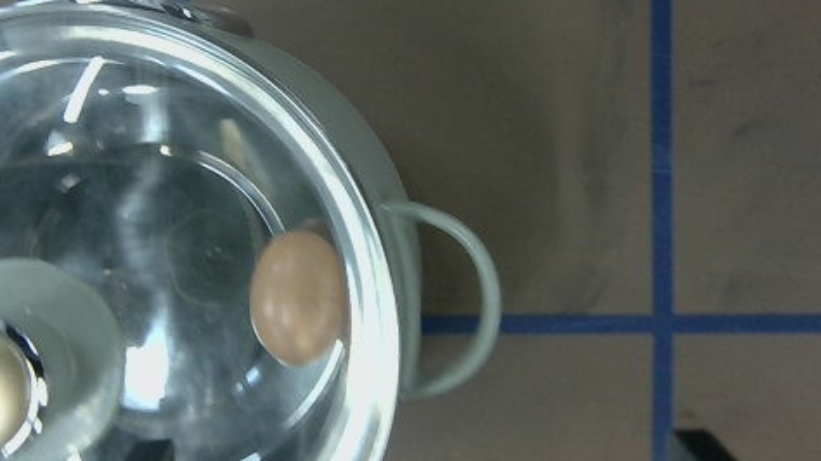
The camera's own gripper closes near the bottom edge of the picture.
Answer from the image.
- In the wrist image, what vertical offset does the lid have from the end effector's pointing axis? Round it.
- The lid is 1 cm up.
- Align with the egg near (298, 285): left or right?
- Left, as far as I can tell.
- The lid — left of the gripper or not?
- yes
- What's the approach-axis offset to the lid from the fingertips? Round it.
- 21 cm more.
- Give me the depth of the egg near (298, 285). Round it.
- 34 cm from the camera.
